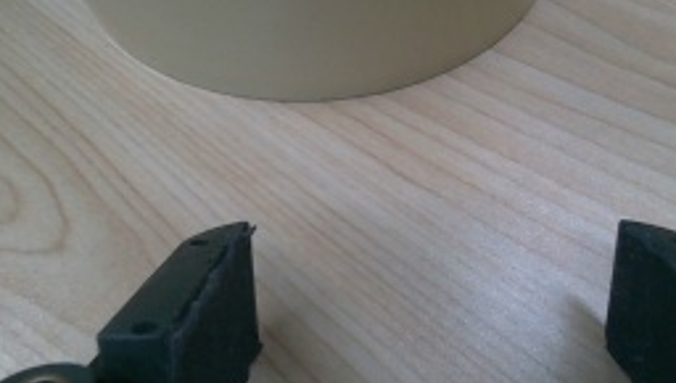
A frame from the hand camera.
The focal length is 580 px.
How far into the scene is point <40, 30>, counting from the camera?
156 mm
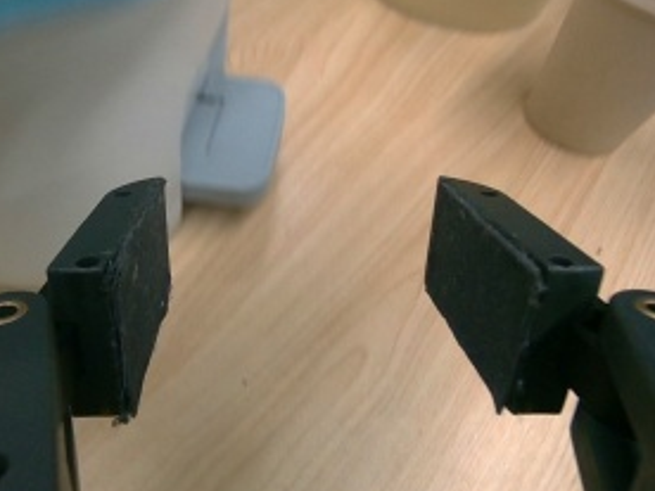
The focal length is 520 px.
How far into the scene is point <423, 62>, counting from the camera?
315 mm
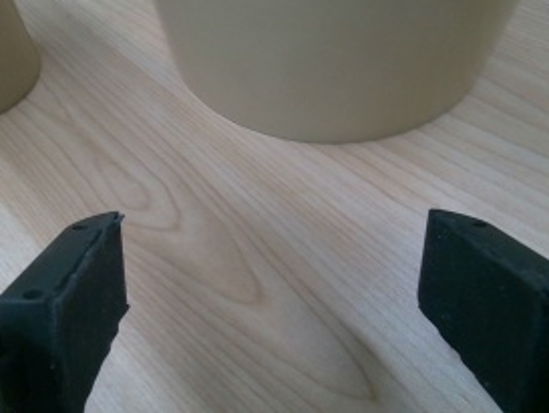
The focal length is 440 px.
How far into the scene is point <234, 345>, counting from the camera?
123 mm
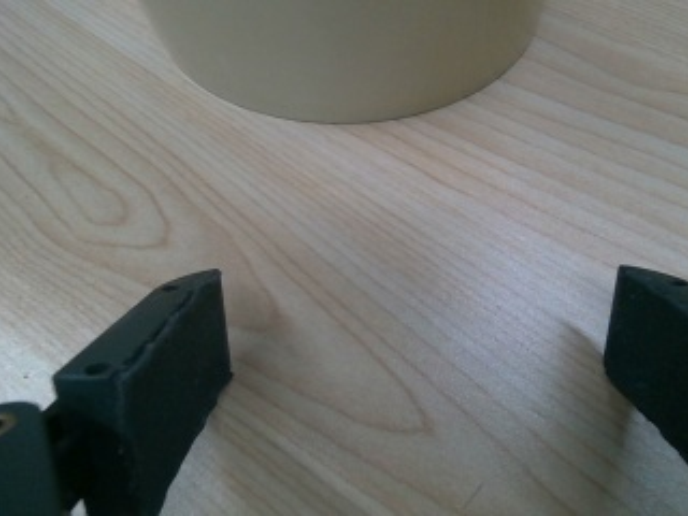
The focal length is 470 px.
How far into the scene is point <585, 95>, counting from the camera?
135 mm
